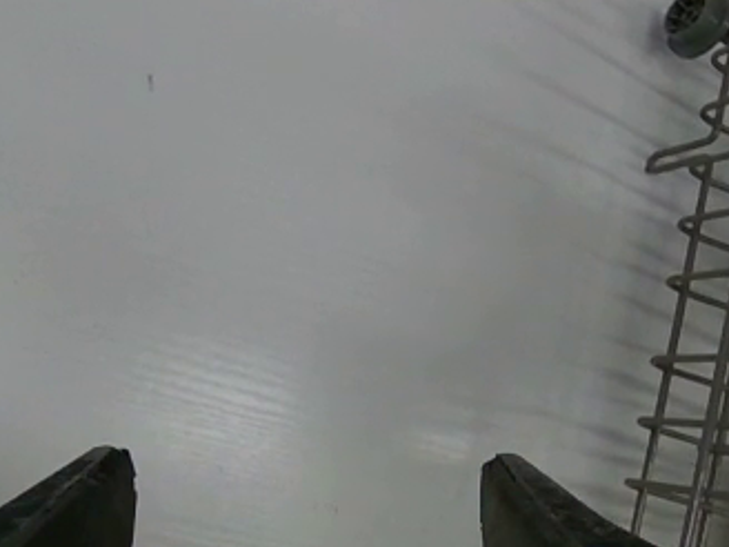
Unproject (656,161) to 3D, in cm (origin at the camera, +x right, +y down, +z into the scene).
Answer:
(15.3, -5.8, 46.6)

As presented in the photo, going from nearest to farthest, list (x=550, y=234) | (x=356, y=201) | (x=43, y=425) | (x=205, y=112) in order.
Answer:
(x=43, y=425) < (x=205, y=112) < (x=356, y=201) < (x=550, y=234)

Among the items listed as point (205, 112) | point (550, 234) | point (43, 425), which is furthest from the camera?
point (550, 234)

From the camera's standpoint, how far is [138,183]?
0.327 meters

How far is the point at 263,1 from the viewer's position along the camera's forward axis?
36.2 centimetres

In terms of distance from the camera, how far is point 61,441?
0.986ft

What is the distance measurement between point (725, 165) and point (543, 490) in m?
0.411

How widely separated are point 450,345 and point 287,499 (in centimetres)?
10.2

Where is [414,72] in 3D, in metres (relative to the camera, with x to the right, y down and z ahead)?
(0.022, -0.088, 0.396)

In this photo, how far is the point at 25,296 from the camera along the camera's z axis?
11.87 inches

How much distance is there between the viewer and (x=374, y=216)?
37.7cm

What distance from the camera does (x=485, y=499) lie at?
0.143 m

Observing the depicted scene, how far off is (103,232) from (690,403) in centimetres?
30.5

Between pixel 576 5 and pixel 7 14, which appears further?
pixel 576 5

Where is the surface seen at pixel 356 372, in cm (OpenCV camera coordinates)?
(-0.3, 4.2, 36.4)

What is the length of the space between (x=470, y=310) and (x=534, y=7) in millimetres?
153

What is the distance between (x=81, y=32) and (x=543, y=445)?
0.876ft

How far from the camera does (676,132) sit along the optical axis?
47.9 centimetres

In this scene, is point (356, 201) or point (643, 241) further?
point (643, 241)

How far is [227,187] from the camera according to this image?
1.131ft

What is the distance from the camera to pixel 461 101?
408 mm

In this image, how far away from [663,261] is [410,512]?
0.198 m

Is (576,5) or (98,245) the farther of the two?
(576,5)
